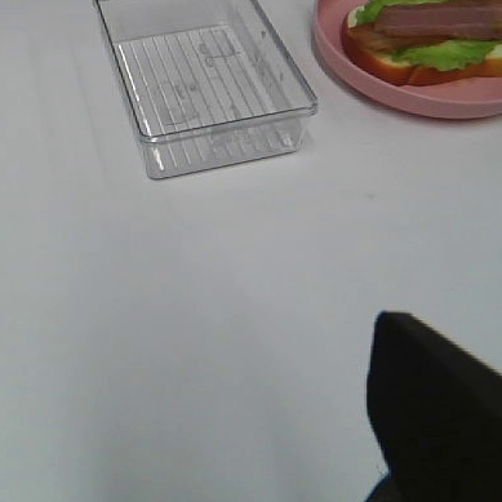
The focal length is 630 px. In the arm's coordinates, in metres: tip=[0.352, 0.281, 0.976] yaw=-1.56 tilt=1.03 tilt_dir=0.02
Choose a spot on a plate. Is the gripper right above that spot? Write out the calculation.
Plate: at (367, 74)
Where the gripper would land: below the image
Error right in the image ≈ 0.161 m
Error up in the image ≈ 0.343 m
Image right, in the arm's axes = (cos(yaw), sin(yaw)) = (cos(-1.56), sin(-1.56)) = (0.011, -1.000)
Image up, in the arm's axes = (-sin(yaw), cos(yaw)) = (1.000, 0.011)
Move = error right * image right + error up * image up = 0.161 * (0.011, -1.000) + 0.343 * (1.000, 0.011) = (0.345, -0.157) m
Goal = tip + move = (0.352, 0.281) + (0.345, -0.157) = (0.697, 0.124) m
Distance to move = sqrt(0.345^2 + (-0.157)^2) = 0.379 m
Lined up (within 0.02 m)? 0.379 >= 0.02, so no
